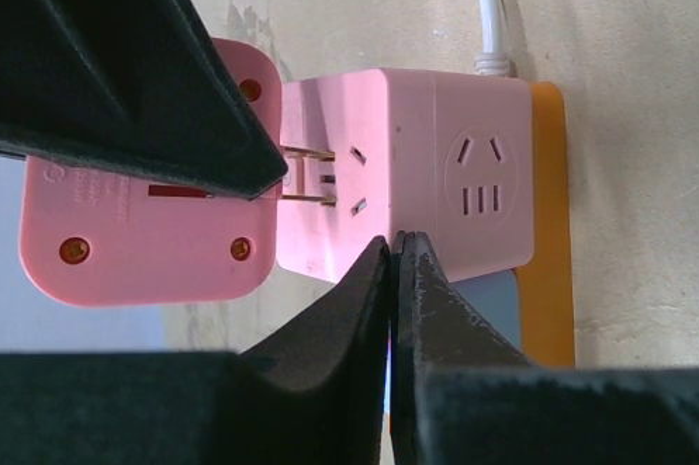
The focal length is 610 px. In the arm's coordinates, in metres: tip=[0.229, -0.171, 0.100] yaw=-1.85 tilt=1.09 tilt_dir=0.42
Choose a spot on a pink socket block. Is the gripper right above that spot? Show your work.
Pink socket block: at (428, 136)
Spot straight below the gripper: (614, 203)
Gap right in the image: about -0.007 m
Gap up in the image: about 0.025 m
Image right, in the arm's axes = (cos(yaw), sin(yaw)) = (cos(-1.85), sin(-1.85)) = (-0.276, -0.961)
Image up, in the arm's axes = (-sin(yaw), cos(yaw)) = (0.961, -0.276)
Move = gap right * image right + gap up * image up = -0.007 * (-0.276, -0.961) + 0.025 * (0.961, -0.276) = (0.026, 0.000) m
Goal = tip + move = (0.229, -0.171) + (0.026, 0.000) = (0.255, -0.171) m
Length of the move = sqrt(0.026^2 + 0.000^2) = 0.026 m
Lined up (within 0.02 m)? 0.026 >= 0.02, so no
